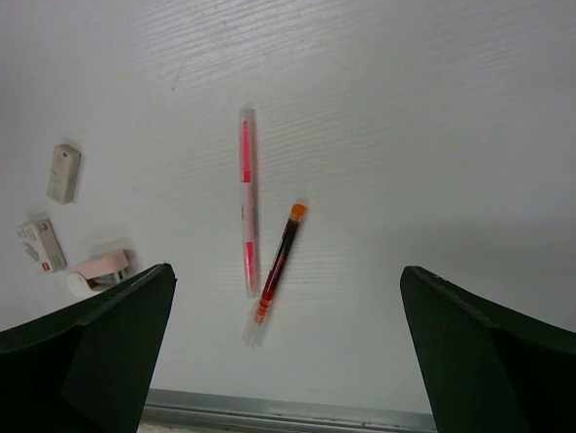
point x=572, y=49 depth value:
21 cm
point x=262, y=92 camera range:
27 cm
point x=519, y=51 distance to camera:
21 cm
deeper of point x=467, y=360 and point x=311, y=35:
Point x=311, y=35
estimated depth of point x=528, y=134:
23 cm
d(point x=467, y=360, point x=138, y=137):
30 cm
